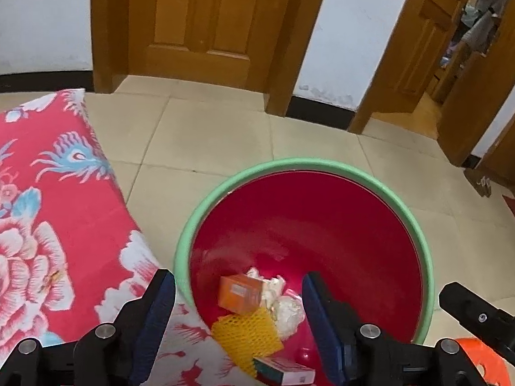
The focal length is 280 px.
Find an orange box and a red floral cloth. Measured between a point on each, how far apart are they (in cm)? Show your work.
Orange box: at (241, 293), depth ≈ 38.7 cm
Red floral cloth: at (19, 256), depth ≈ 15.2 cm
Difference in the image plane ≈ 18.1 cm
Depth difference = 38.7 - 15.2 = 23.5 cm
Distance = √(difference in the image plane² + depth difference²) = √(18.1² + 23.5²) = 29.7 cm
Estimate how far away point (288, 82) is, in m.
1.20
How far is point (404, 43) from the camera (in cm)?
98.0
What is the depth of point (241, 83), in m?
1.43
